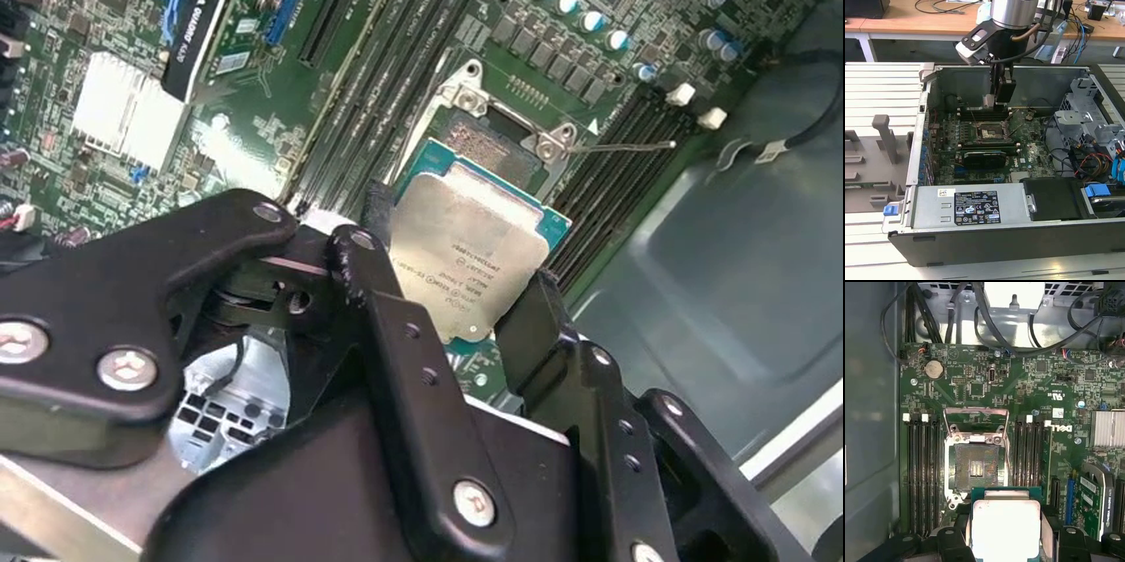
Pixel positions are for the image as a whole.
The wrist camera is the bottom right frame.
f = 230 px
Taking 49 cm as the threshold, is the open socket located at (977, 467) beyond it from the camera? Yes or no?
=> No
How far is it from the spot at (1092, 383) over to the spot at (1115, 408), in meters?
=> 0.041 m
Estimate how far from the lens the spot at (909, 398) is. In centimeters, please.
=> 27.2 cm or so.
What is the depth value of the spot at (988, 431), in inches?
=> The depth is 10.8 in.
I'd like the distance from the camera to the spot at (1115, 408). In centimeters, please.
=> Somewhere near 27.3 cm.
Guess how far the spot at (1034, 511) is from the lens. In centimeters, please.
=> Depth: 13.8 cm.
